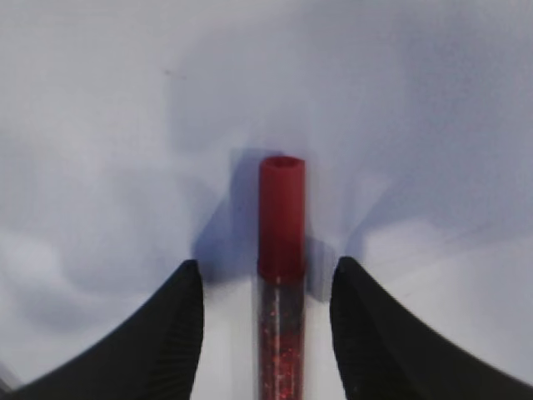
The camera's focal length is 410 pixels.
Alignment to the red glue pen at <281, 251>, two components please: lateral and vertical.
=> Right by 0.004 m, then up by 0.012 m
